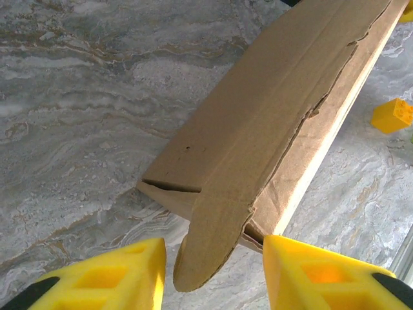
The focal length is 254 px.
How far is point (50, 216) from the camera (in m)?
0.243
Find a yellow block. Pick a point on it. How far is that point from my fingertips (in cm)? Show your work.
Where the fingertips would meet: pixel (213, 250), depth: about 9.3 cm
Yellow block: pixel (393, 115), depth: about 35.0 cm
Forward = object depth - fingertip depth = 35.0 - 9.3 = 25.7 cm
Right of the fingertips: about 25.6 cm
Down from the fingertips: about -9.1 cm
Straight-line distance = sqrt(forward^2 + right^2 + down^2) = sqrt(25.7^2 + 25.6^2 + (-9.1)^2) = 37.4 cm
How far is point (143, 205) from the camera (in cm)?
26.8
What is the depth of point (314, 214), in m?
0.321
